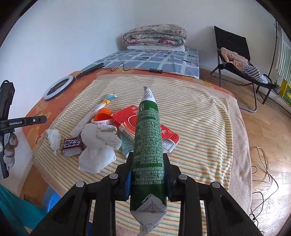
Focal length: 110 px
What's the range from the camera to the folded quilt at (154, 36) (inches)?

Roughly 37.4in from the viewpoint.

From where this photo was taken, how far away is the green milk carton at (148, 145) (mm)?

Its depth is about 99mm.

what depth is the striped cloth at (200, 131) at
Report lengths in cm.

Maybe 26.9cm.

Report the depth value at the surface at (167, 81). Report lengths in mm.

413mm from the camera.

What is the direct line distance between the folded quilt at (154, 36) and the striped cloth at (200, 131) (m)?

I'd say 1.222m.

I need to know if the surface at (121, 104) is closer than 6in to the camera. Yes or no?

No

